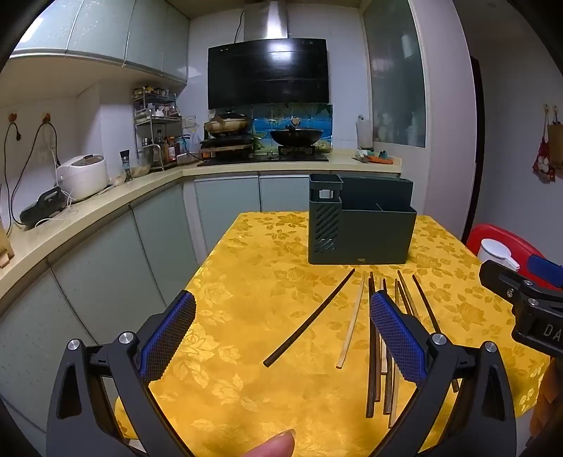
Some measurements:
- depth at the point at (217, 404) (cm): 17.1
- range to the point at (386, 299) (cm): 9.6
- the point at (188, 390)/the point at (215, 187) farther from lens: point at (215, 187)
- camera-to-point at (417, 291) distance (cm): 31.8
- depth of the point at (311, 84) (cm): 120.3
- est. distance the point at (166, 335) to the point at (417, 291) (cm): 38.2
